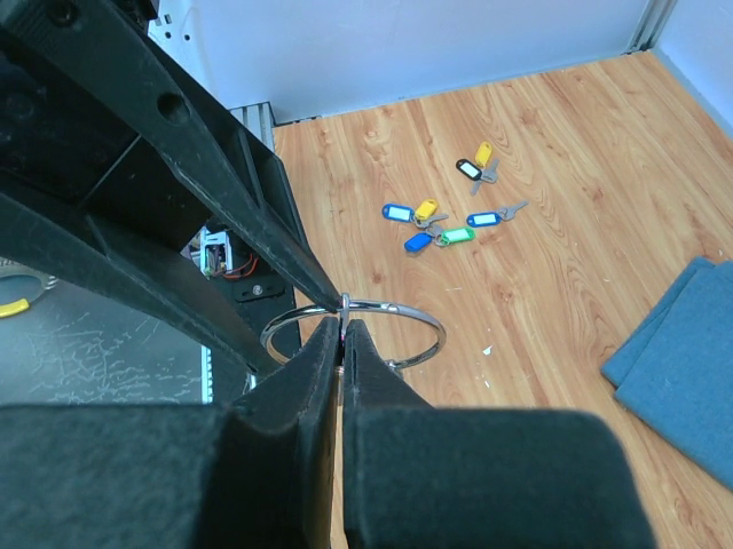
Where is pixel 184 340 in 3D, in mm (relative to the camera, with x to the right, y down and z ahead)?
(-237, 92, 592)

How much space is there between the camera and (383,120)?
778 mm

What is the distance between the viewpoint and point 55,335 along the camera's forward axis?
612 millimetres

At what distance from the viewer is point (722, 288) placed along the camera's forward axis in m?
0.543

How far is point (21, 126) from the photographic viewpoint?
131mm

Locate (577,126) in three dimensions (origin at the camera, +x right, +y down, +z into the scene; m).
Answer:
(0.355, -0.240, 0.731)

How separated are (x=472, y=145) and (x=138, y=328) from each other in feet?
1.894

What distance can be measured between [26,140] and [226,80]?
71.0 cm

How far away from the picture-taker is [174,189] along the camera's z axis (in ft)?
0.576

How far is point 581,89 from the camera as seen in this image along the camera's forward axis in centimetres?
77.5

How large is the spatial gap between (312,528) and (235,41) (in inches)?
31.14

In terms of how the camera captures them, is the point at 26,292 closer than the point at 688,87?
Yes

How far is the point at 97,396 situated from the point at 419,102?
678 millimetres

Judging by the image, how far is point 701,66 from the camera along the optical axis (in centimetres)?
74.7

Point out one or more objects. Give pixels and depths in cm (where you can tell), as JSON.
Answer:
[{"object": "keys", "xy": [436, 228], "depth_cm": 64.8}, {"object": "keyring", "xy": [404, 310]}]

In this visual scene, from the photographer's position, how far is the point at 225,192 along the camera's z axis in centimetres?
13.9

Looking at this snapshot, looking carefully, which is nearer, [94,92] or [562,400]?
[94,92]

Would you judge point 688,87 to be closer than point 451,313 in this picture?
No
